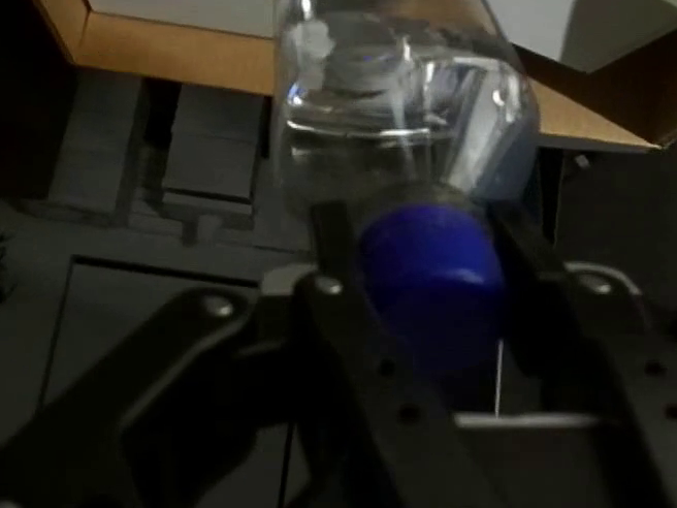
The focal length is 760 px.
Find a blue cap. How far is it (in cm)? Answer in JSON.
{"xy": [433, 281], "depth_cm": 13.9}
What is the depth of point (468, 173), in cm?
16.6
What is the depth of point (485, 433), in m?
0.095
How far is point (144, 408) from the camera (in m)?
0.096
